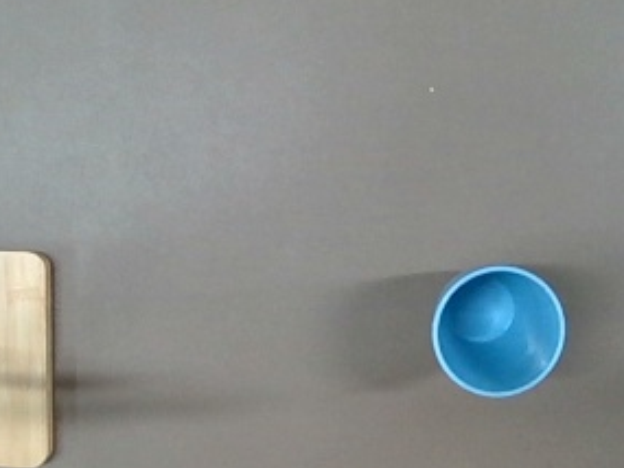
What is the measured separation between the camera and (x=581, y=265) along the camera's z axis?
23.77 inches

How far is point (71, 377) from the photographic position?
2.062 feet

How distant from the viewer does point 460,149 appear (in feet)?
1.983

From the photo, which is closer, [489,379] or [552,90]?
[489,379]

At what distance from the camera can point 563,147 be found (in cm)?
60.1

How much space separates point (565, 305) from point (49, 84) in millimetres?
402

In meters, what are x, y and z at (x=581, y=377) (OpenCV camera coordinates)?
(0.197, 0.105, 0.607)

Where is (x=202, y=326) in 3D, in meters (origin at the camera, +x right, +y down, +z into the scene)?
(-0.080, 0.069, 0.621)

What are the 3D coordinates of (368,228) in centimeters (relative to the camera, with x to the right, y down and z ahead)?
(4.1, -0.3, 61.1)

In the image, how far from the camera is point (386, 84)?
1.986ft

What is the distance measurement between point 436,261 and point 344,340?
0.288ft

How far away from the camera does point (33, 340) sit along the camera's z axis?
2.035 ft

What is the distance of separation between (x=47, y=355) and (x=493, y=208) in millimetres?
341

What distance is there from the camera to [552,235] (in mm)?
604

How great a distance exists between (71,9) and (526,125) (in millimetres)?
331

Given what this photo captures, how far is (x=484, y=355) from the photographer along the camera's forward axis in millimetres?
583

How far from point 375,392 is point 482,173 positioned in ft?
0.577

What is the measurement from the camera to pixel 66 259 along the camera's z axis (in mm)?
624

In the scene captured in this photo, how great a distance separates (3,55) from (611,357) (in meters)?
0.488

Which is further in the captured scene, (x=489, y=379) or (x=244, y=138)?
(x=244, y=138)
